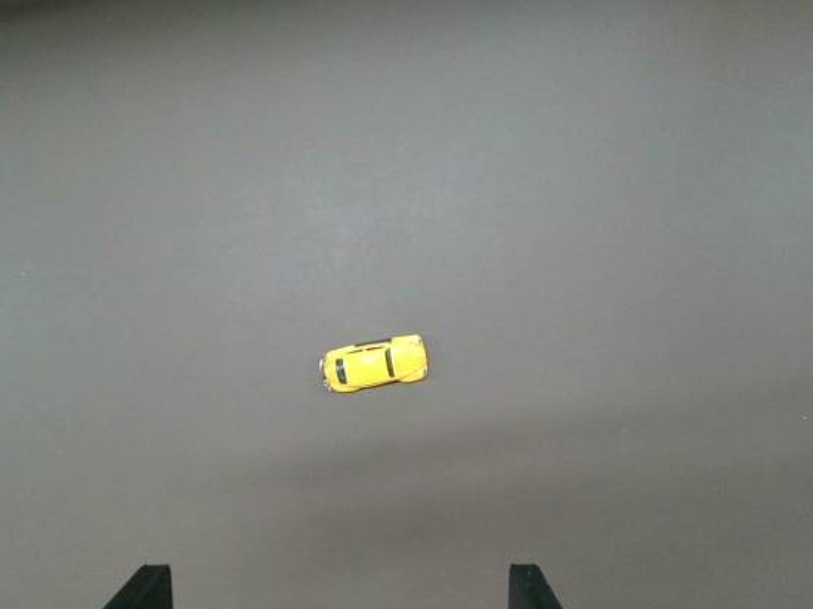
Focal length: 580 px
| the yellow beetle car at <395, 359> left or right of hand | Right. |
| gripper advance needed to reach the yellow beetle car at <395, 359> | 0.42 m. |
